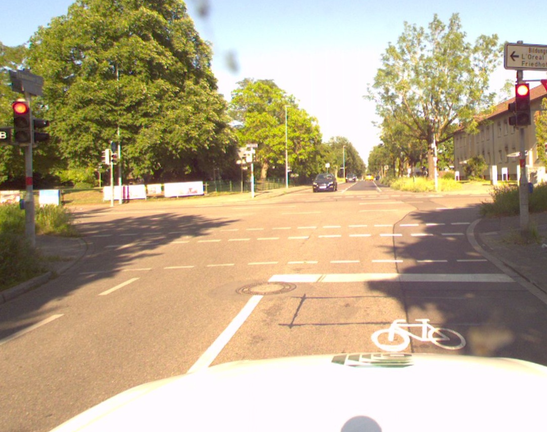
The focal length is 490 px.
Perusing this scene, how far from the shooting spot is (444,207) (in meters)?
18.1

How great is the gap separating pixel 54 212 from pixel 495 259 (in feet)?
41.0

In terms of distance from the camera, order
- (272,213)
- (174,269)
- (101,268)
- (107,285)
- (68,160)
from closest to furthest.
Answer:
(107,285)
(174,269)
(101,268)
(272,213)
(68,160)

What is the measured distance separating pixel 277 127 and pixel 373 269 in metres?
47.9

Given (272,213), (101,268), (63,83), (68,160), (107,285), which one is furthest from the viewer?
(68,160)

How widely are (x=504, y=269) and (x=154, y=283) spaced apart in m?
5.14

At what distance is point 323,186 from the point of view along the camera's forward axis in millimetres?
37103

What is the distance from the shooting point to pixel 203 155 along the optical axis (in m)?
34.1

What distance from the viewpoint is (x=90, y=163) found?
40.2 meters

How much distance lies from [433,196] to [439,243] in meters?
17.3

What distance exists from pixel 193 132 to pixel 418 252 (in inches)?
911

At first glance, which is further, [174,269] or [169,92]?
[169,92]

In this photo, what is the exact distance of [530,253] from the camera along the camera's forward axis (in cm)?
774

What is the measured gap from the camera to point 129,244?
1261cm

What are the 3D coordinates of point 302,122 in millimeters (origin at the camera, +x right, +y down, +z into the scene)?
(3323, -9874, 52243)

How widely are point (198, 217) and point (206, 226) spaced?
4037mm

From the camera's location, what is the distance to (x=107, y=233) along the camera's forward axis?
15.2 m

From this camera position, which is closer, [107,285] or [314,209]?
[107,285]

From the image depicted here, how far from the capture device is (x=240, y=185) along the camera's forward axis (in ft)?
144

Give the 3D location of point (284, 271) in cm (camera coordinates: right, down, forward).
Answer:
(23, 81, 767)

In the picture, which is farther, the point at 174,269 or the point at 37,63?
the point at 37,63

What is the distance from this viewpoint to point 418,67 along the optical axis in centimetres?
3116

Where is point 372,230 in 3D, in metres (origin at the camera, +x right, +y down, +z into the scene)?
(2.46, 0.36, 11.90)
